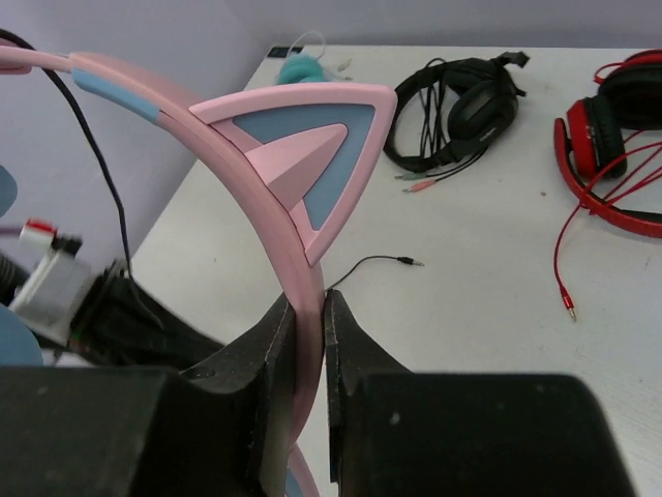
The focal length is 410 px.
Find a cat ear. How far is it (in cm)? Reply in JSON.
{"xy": [311, 139], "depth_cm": 10.6}
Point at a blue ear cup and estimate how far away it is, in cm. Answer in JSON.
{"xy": [300, 66], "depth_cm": 71.7}
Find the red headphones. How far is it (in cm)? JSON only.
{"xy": [626, 103], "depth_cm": 40.2}
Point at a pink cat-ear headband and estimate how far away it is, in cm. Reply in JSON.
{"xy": [293, 149], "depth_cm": 10.7}
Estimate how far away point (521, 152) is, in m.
0.507
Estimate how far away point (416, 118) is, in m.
0.619
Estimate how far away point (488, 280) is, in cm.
46.3
